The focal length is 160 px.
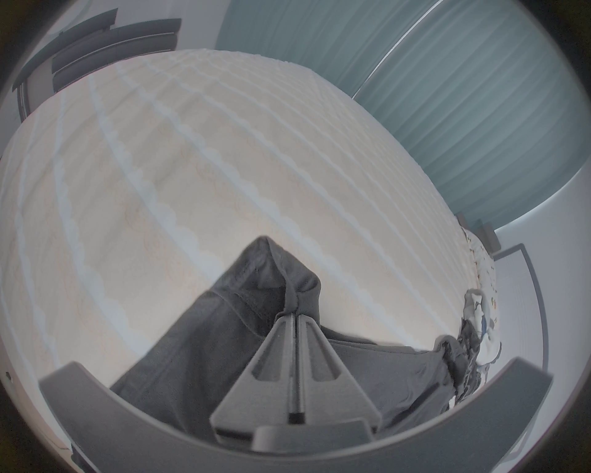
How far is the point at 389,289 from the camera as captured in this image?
185 millimetres

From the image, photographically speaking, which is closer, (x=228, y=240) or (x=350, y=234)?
(x=228, y=240)

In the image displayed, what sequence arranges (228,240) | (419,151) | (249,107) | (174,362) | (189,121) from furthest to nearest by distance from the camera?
1. (419,151)
2. (249,107)
3. (189,121)
4. (228,240)
5. (174,362)

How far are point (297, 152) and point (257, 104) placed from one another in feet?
0.435

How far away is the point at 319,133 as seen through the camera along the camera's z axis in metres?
0.271

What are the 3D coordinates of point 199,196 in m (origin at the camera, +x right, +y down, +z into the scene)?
(-0.083, -0.035, 0.125)

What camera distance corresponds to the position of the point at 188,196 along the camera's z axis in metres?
0.120

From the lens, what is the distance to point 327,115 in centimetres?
34.7

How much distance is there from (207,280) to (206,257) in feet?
0.055

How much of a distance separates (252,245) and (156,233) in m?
0.078

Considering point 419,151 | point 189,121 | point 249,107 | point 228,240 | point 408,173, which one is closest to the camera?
point 228,240

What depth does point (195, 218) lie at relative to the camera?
0.116 m

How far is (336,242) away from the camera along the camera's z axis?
17.3 cm

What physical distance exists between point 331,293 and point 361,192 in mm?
180

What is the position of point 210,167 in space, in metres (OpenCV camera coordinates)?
(-0.084, -0.069, 0.140)

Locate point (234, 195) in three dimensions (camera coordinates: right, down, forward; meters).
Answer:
(-0.056, -0.038, 0.140)

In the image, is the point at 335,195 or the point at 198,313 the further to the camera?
the point at 335,195

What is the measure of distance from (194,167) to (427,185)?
36.56 inches

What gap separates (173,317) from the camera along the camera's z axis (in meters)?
0.083

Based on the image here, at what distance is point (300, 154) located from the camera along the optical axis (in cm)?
21.2

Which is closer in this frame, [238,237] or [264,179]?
[238,237]

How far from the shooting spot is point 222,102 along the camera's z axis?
0.618 feet

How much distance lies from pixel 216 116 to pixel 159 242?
18.3cm
